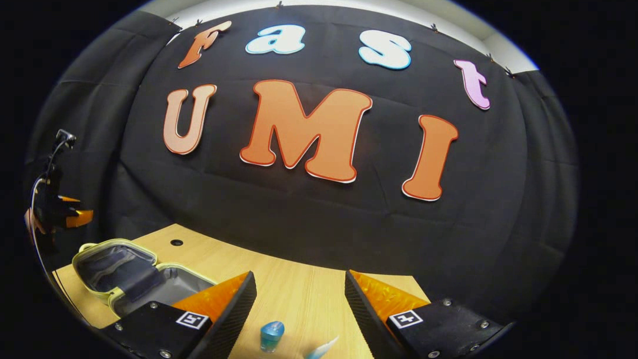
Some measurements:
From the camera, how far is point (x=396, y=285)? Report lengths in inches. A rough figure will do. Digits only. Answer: 22
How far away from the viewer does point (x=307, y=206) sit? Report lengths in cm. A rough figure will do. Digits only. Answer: 57
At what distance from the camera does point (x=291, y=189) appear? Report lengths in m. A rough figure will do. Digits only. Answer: 0.56
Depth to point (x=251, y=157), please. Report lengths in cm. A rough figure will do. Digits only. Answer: 55
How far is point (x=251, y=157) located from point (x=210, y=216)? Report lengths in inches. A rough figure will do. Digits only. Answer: 13
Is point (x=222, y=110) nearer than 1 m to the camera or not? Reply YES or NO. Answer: YES
